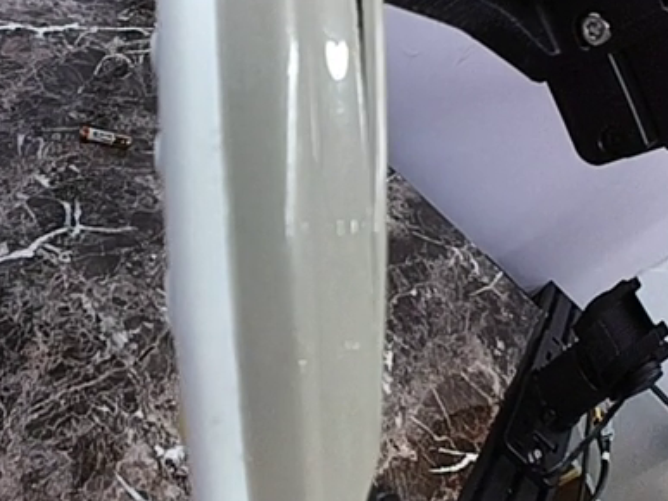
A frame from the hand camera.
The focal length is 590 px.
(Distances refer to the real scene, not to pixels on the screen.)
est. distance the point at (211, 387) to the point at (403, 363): 0.44 m.
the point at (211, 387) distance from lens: 0.05 m.
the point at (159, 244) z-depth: 0.42 m.
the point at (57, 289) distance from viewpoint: 0.35 m.
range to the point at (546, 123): 0.67 m.
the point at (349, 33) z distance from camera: 0.06 m.
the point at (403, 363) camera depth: 0.48 m.
